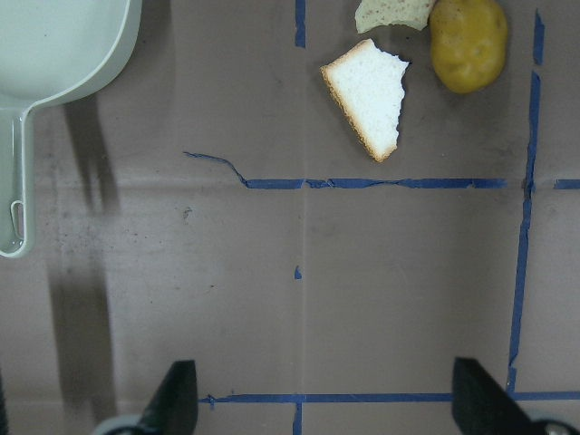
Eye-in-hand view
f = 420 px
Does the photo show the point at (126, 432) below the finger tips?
Yes.
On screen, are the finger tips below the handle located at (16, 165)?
Yes.
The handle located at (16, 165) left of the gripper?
Yes
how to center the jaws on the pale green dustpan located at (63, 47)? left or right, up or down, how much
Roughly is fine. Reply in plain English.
I'd say 0.24 m left and 0.20 m up.
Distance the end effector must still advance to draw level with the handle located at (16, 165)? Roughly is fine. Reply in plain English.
Estimated 0.21 m.
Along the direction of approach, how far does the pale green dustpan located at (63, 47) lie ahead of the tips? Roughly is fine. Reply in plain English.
Approximately 0.27 m.
